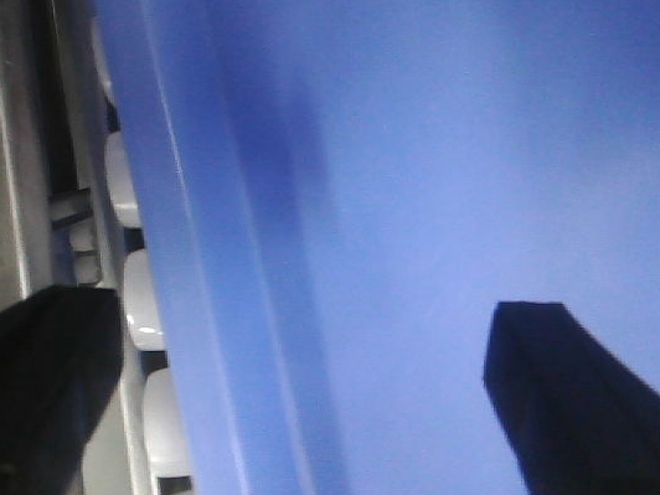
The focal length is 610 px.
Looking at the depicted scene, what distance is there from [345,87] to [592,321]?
10.6 centimetres

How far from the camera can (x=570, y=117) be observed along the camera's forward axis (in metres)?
0.192

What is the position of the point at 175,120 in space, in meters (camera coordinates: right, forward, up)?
(-0.040, 0.154, 0.032)

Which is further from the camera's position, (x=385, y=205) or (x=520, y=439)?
(x=385, y=205)

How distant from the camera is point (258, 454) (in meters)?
0.170

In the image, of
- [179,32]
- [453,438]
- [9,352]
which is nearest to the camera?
[9,352]

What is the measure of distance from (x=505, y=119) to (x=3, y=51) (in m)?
0.169

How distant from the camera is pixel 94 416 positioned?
102 mm

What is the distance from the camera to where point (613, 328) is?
19.9 cm

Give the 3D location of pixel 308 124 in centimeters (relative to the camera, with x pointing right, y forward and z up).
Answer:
(-0.7, 18.9, 3.8)

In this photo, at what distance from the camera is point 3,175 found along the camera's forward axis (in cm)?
19.8

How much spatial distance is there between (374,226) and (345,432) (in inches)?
2.59

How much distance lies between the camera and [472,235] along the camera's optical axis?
0.193 m

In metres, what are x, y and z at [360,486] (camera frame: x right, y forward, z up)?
(0.009, 0.204, -0.076)

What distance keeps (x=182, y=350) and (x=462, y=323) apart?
3.39 inches

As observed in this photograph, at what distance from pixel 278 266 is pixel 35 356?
0.105 m

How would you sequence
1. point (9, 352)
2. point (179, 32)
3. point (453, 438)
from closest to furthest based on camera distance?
point (9, 352), point (179, 32), point (453, 438)

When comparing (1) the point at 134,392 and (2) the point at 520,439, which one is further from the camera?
(1) the point at 134,392

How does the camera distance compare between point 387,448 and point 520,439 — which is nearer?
point 520,439

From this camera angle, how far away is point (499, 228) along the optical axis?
193 mm

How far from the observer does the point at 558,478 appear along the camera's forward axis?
0.284ft

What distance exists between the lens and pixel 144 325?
191mm

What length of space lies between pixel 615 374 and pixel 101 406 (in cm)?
8.1
